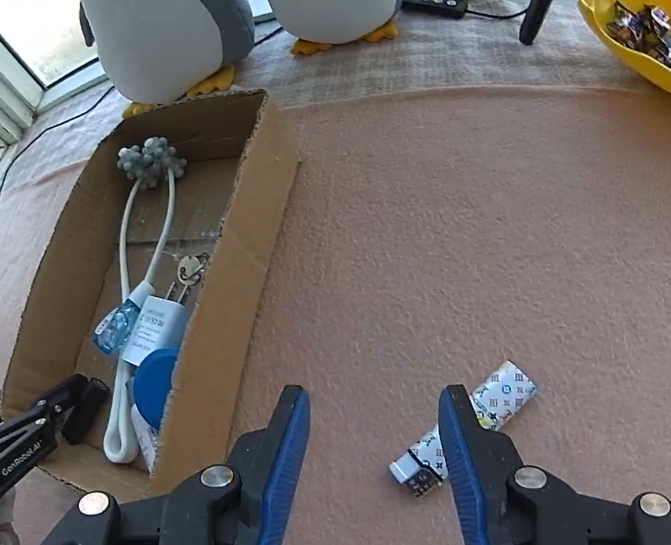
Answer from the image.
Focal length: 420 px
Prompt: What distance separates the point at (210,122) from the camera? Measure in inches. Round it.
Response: 12 in

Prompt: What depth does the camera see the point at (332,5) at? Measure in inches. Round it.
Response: 13 in

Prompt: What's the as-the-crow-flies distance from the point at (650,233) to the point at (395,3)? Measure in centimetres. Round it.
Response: 29 cm

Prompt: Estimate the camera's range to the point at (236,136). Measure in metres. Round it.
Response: 0.30 m

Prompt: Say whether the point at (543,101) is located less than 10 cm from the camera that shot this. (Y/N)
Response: N

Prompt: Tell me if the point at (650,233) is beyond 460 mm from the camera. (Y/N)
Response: N

